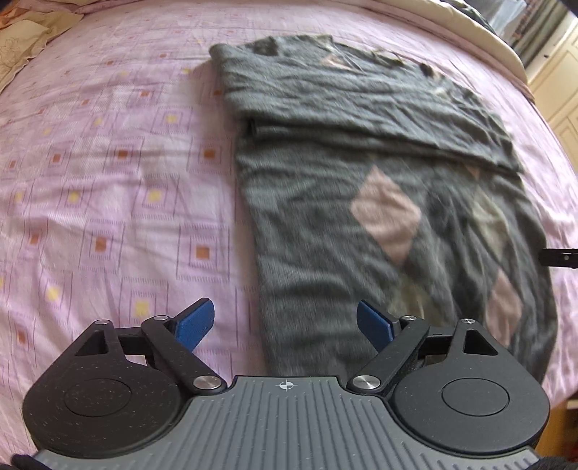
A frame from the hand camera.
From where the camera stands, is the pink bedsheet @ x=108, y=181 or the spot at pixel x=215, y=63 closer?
pink bedsheet @ x=108, y=181
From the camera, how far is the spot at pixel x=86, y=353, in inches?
2.8
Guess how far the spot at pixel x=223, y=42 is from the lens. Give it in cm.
28.5
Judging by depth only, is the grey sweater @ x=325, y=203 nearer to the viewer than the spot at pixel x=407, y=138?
yep
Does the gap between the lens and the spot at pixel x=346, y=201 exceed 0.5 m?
nope
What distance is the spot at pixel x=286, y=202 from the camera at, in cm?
19.4
